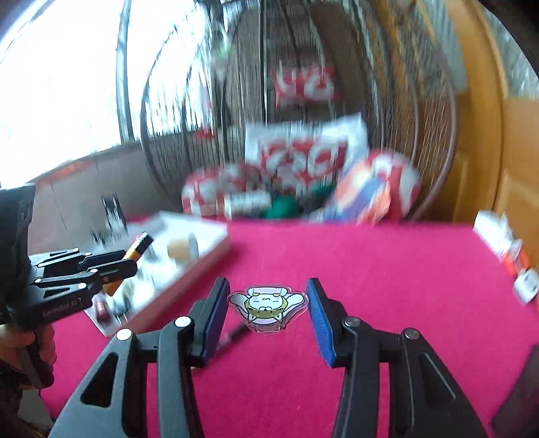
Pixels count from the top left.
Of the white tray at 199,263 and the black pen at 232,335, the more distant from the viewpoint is the white tray.
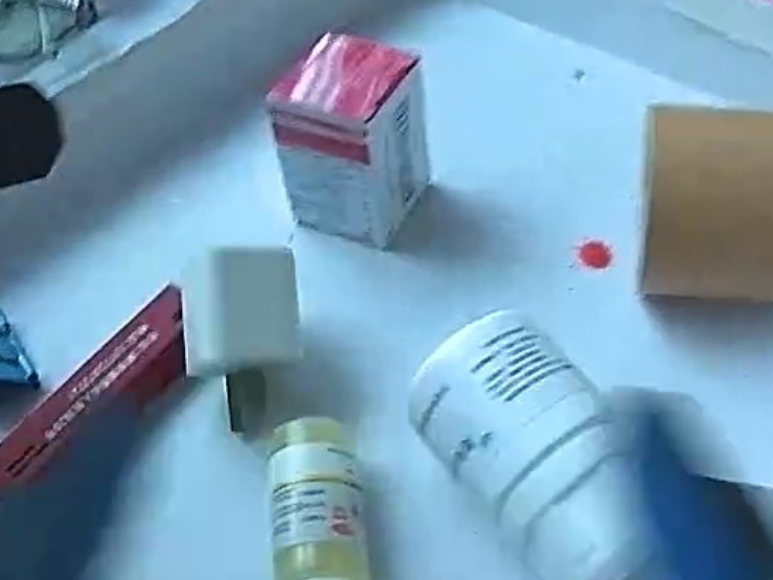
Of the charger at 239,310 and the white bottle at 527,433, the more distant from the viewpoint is the charger.
